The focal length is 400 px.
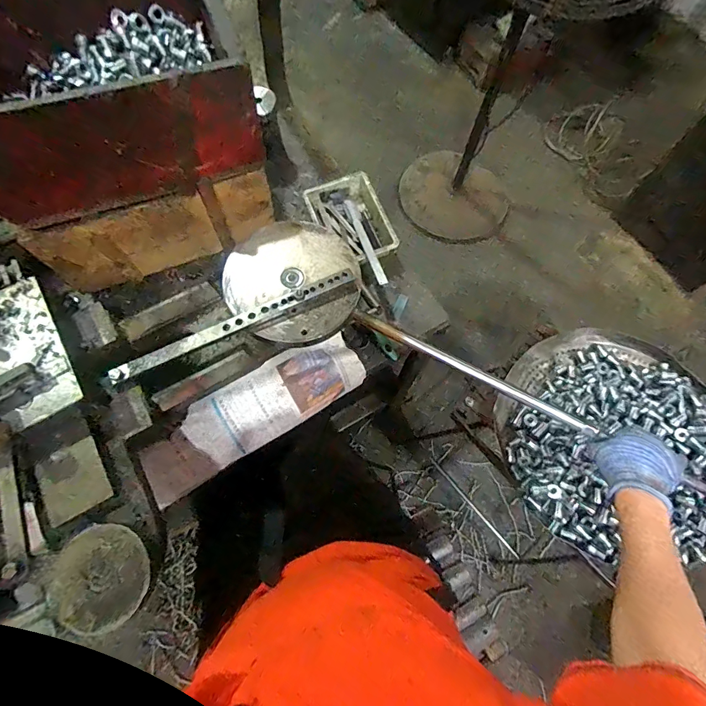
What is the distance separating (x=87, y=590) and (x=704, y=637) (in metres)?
0.571

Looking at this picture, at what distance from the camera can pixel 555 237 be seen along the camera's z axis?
1748mm

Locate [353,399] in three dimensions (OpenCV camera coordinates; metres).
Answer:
(0.002, 0.139, 1.191)

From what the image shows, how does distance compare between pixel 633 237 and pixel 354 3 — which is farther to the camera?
pixel 354 3

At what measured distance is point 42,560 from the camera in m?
0.412

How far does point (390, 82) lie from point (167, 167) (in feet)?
6.254

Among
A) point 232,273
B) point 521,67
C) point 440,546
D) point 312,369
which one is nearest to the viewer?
point 232,273

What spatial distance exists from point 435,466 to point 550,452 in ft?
2.257

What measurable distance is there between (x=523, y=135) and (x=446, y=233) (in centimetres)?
73.1

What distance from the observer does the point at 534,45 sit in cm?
180.9

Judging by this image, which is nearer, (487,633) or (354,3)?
(487,633)

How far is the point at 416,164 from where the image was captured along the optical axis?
1.725 m

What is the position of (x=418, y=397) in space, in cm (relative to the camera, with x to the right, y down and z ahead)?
(22.5, 15.4, 137.1)

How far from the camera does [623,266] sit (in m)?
1.648

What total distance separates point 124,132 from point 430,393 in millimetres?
1130

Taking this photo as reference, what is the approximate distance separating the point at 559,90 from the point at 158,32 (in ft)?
6.864

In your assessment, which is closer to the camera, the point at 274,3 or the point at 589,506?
the point at 589,506

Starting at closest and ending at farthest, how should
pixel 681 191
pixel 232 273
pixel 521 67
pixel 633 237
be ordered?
pixel 232 273 → pixel 681 191 → pixel 633 237 → pixel 521 67

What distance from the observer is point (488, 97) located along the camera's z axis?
78.47 inches

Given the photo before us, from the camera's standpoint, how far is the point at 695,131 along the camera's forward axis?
4.591 feet

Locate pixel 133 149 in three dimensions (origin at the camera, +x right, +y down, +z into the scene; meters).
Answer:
(-0.273, -0.253, 0.493)

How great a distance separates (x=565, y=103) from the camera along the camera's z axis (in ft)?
6.536

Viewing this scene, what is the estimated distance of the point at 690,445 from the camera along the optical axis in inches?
25.73
